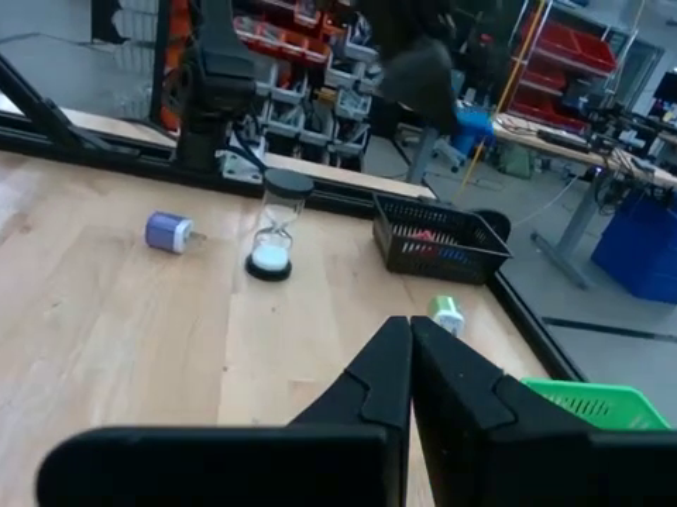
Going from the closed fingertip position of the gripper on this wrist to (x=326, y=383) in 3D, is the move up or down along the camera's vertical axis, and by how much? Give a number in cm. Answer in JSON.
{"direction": "down", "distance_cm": 8.0}

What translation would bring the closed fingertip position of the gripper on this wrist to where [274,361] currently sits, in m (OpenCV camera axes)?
(-0.065, 0.064, 0.244)

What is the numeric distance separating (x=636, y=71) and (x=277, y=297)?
5.566 metres

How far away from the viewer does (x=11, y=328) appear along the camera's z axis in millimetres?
317

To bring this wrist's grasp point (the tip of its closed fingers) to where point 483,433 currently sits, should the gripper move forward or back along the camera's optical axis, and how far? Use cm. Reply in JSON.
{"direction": "back", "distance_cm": 5.2}

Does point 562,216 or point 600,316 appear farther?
point 562,216

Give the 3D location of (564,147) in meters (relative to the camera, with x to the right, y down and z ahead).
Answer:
(1.179, -0.555, 2.307)

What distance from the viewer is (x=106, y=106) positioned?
276.5cm

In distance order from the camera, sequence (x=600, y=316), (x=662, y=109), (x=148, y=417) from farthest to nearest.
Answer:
(x=662, y=109)
(x=600, y=316)
(x=148, y=417)

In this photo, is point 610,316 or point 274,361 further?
point 610,316

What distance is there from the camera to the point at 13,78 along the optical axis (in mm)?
492

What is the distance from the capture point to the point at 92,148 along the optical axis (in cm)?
53.7

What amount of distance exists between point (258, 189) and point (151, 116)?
2.067 m

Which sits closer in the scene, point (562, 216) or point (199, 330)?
point (199, 330)

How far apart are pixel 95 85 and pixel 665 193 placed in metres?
3.665

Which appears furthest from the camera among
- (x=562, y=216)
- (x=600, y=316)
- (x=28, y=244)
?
(x=562, y=216)

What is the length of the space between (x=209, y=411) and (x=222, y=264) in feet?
0.582

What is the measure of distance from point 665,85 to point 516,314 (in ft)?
16.952

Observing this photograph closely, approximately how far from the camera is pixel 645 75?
4.503m

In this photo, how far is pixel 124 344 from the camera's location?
0.329 m

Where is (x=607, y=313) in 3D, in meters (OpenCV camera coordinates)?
(1.527, 0.341, 2.498)

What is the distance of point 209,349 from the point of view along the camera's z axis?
1.135 ft

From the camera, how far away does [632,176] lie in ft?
7.752

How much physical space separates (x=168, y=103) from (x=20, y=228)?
224mm

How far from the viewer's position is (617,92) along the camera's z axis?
466.1 centimetres

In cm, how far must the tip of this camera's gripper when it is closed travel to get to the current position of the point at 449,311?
32.9

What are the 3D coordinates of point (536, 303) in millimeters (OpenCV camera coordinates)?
(1063, 268, 2386)
